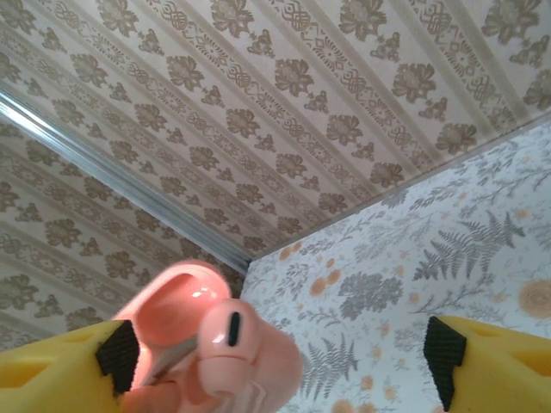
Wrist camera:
larger camera distance the spot at x=149, y=260 or the spot at x=143, y=64 = The spot at x=149, y=260
depth at the spot at x=309, y=361 = 0.563 metres
the spot at x=367, y=331 z-depth = 0.512 metres
